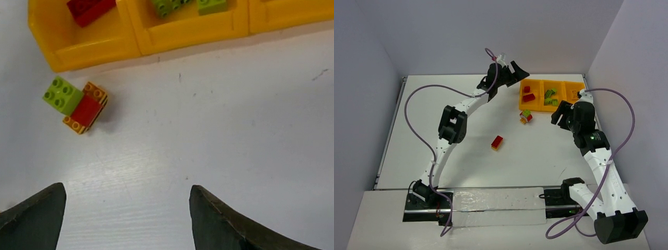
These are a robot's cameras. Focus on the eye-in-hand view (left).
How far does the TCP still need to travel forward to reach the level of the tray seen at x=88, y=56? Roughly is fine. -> 24 centimetres
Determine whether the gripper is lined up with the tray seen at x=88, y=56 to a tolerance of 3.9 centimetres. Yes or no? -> No
